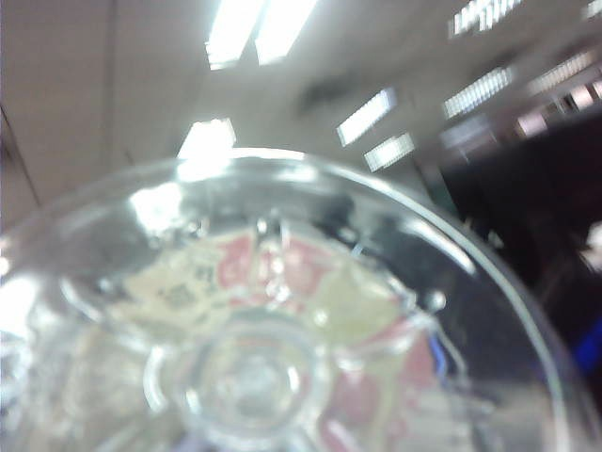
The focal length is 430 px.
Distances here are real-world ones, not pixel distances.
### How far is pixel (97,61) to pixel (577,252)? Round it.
Close to 2.6m.

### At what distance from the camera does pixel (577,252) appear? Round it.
Roughly 1.2m.

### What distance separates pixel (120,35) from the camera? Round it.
Its depth is about 2.4m.

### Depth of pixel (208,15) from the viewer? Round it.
Pixel (208,15) sits about 2.5m away.

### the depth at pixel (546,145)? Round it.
1.3m.

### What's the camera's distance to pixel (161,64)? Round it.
That's 2.7m.

